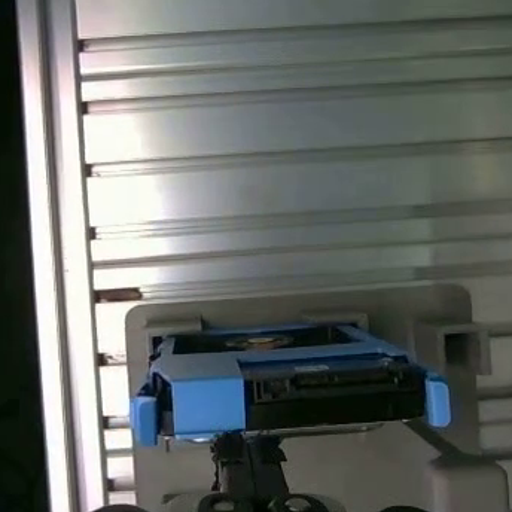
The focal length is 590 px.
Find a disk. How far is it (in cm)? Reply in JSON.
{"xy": [290, 389], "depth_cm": 21.7}
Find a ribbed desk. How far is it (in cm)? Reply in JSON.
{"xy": [329, 100], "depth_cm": 37.6}
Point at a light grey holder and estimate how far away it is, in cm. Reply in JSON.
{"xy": [471, 477], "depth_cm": 22.9}
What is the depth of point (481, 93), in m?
0.378
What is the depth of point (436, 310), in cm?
37.1
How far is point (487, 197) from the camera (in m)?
0.377
